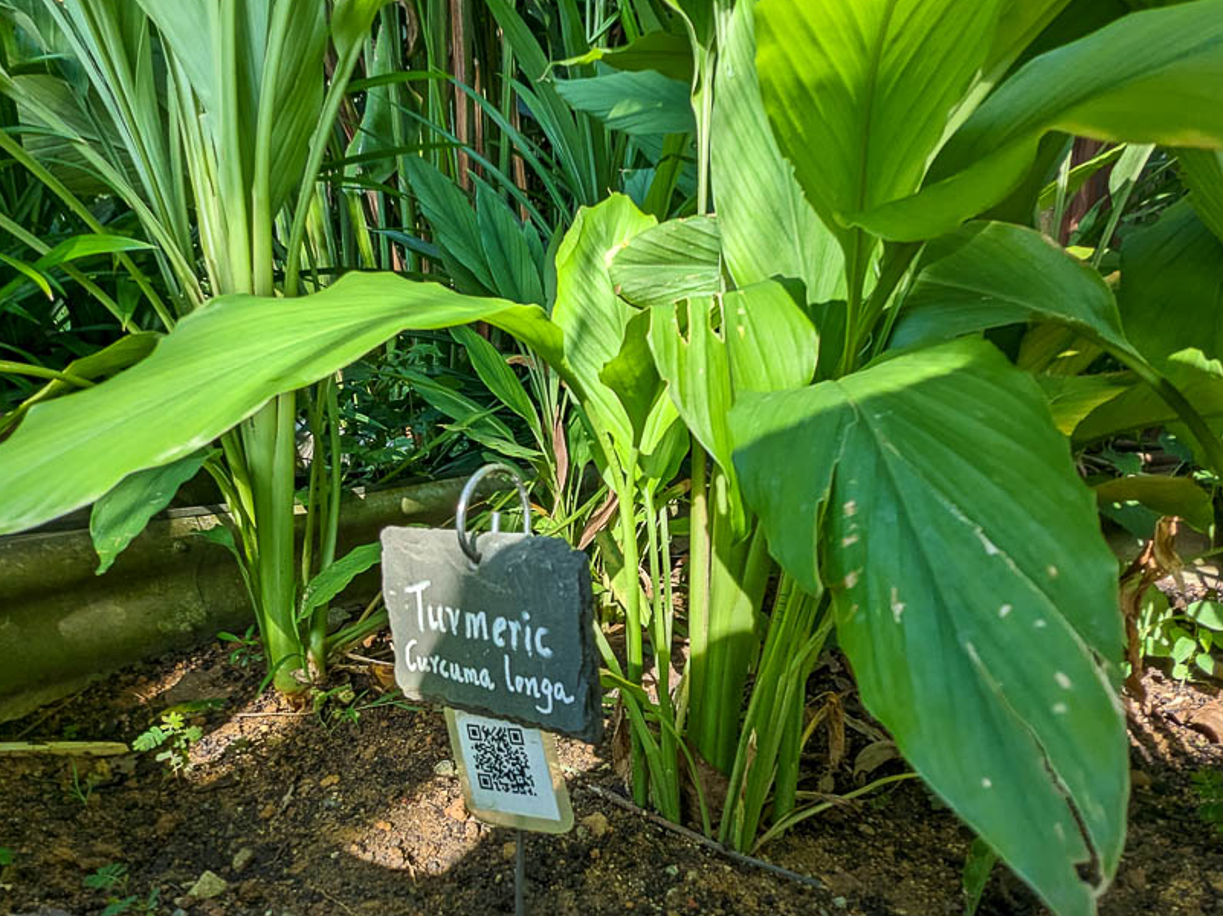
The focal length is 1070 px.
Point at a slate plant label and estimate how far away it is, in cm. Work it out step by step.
Location: (493, 626)
Endpoints: (380, 548), (602, 701)
Size in the image = sqrt((602 - 380)^2 + (701 - 548)^2) = 270 px
Physical size ≈ 10.6 cm
Distance from the camera = focal length * physical size / size in the image = 1070 * 10.6 / 270 = 42.0 cm
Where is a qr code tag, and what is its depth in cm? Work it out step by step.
Location: (507, 773)
Endpoints: (454, 710), (553, 828)
Size in the image = sqrt((553 - 454)^2 + (828 - 710)^2) = 154 px
Physical size ≈ 6.6 cm
Distance from the camera = focal length * physical size / size in the image = 1070 * 6.6 / 154 = 45.9 cm
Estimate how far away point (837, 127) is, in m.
0.396
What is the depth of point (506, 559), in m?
0.415
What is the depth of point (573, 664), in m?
0.407
